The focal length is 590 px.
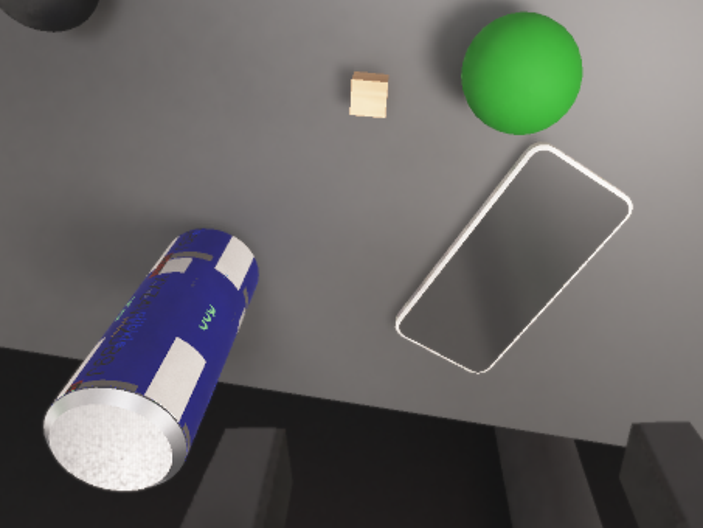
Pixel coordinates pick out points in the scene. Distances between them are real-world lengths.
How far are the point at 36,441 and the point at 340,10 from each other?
599 millimetres

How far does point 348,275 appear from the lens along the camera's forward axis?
0.344 m

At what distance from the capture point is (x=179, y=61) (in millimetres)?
288

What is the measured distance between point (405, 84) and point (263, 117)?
7.5 centimetres

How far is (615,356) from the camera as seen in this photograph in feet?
1.179

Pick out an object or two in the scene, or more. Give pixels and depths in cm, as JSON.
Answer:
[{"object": "can", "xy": [155, 367], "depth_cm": 23.6}, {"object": "ball", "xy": [522, 73], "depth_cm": 22.7}, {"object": "phone", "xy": [512, 258], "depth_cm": 32.0}, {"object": "block", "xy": [368, 93], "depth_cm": 27.1}]

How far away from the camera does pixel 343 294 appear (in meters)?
0.351

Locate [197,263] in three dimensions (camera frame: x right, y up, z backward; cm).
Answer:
(-7.6, 0.1, -29.9)

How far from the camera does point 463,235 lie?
1.040 feet

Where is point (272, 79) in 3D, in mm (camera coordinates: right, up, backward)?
(-39, 91, -289)

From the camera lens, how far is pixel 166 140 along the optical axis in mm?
310

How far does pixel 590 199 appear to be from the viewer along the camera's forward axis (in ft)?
0.979

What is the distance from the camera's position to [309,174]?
12.33 inches

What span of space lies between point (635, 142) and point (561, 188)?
4.5 cm

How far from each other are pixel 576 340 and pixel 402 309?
11.1 cm
